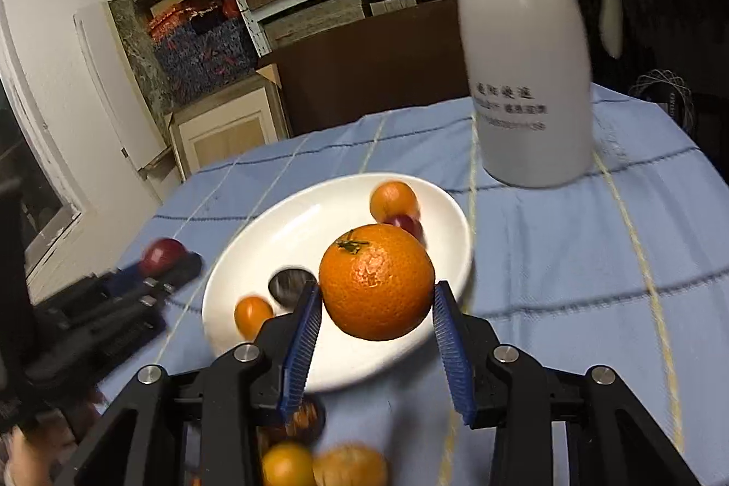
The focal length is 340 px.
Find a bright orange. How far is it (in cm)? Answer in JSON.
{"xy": [392, 199], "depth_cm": 31.3}
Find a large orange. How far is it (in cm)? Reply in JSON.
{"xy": [377, 277], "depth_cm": 11.7}
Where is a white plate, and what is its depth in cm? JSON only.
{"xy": [295, 233], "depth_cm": 37.6}
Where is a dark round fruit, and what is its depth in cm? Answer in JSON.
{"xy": [161, 253], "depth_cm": 19.4}
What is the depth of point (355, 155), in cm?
51.2
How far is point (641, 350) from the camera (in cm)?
16.1
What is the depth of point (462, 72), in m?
1.023
